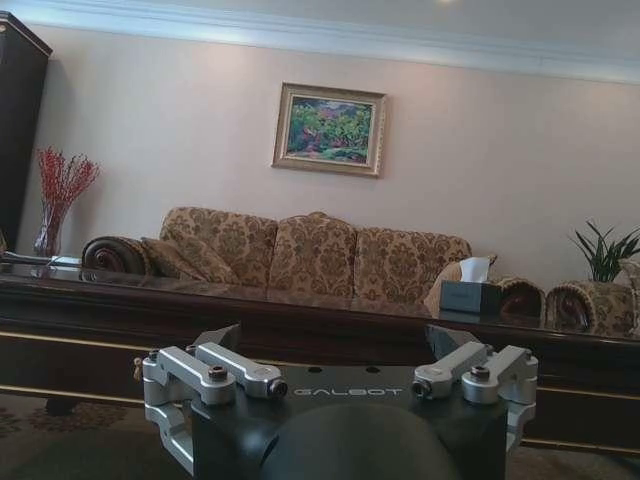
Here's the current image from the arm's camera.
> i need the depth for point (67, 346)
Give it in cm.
Approximately 69.2 cm.
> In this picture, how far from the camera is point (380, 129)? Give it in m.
Looks like 2.975 m.
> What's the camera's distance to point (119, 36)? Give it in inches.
About 120.3 in.
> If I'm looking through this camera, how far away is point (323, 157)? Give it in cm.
Roughly 295.6 cm.
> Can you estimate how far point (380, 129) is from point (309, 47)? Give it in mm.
It's about 858 mm.
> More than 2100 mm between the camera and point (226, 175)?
yes
